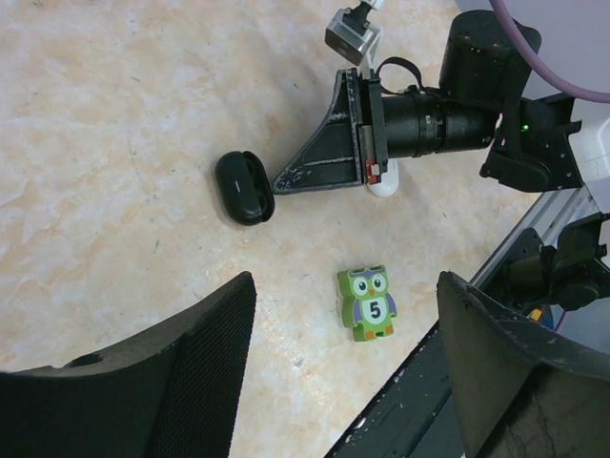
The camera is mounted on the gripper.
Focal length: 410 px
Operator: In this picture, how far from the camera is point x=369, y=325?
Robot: Point x=369, y=325 sits about 0.392 metres away.
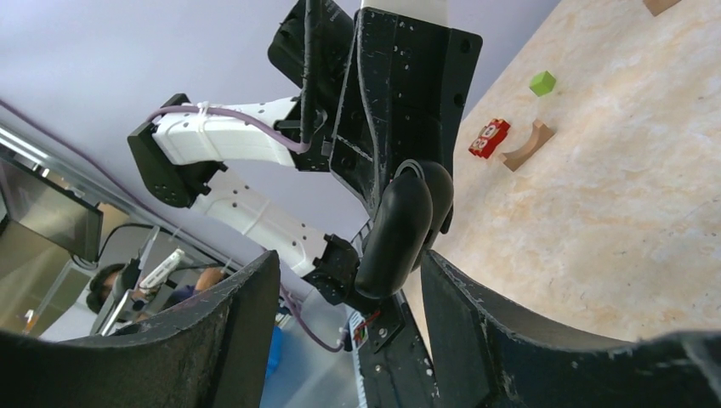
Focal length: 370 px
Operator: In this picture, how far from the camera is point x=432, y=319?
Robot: Point x=432, y=319 sits about 0.124 metres away.
